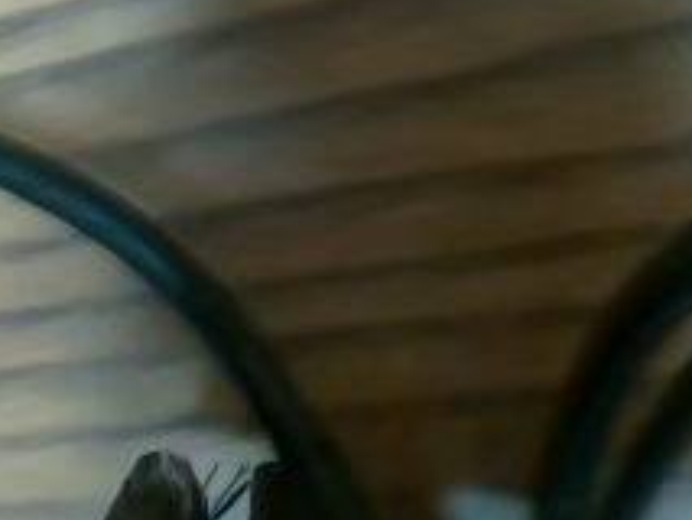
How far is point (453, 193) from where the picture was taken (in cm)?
10.1

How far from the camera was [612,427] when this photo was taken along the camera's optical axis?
105 mm

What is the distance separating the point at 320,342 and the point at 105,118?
1.24 inches

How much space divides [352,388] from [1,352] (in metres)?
0.039

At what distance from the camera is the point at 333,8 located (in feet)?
0.324

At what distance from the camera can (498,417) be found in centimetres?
10.6

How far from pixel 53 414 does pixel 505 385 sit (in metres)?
0.048

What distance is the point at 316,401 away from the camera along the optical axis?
0.109 metres

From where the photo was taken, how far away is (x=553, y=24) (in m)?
0.096

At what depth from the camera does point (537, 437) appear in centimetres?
10.6

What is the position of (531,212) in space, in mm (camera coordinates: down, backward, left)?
(-5, -101, -17)

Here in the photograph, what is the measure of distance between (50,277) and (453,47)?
49 millimetres

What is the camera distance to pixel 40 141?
0.107 metres

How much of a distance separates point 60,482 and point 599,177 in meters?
0.066

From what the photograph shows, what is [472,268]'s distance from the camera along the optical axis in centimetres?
10.3

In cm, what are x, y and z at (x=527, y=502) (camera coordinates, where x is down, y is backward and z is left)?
(2.3, -10.8, -1.7)

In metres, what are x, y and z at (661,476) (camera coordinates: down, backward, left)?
(0.020, -0.105, -0.029)
